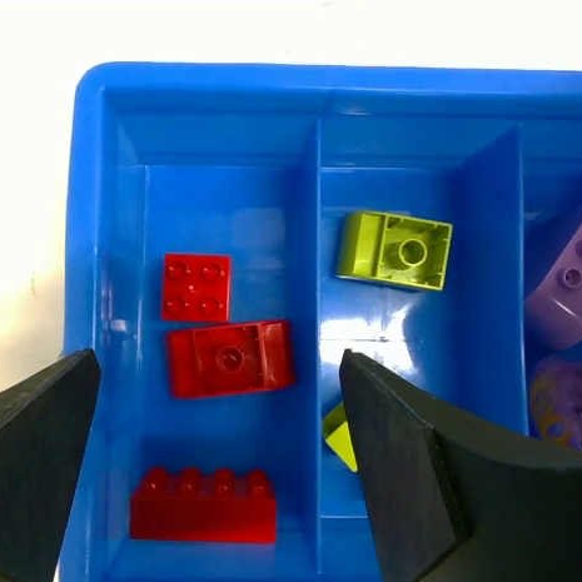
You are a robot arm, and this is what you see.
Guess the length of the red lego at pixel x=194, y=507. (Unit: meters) approximately 0.062 m
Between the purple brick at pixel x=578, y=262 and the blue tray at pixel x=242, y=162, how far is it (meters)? approximately 0.159 m
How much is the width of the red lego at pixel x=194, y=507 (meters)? approximately 0.028 m
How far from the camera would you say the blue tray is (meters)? approximately 0.246 m
